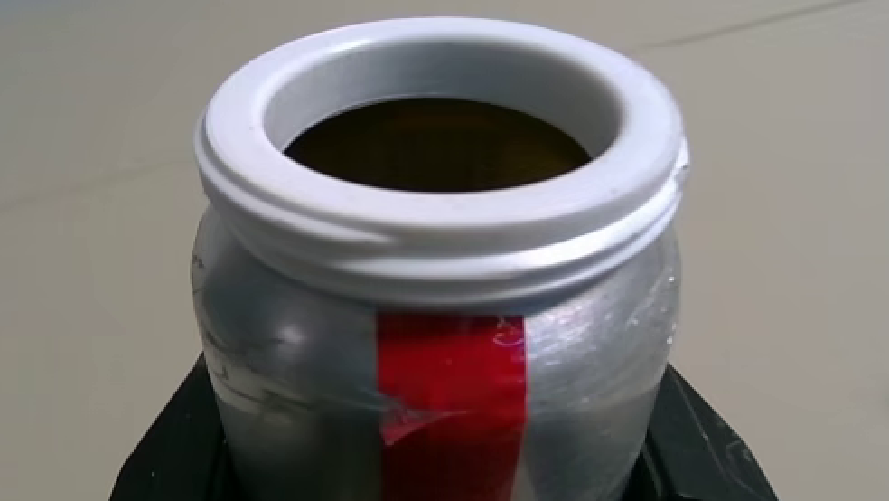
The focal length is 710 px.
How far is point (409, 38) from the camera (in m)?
0.083
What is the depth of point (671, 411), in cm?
8.6
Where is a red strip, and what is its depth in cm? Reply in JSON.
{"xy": [450, 371], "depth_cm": 6.1}
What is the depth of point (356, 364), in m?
0.062
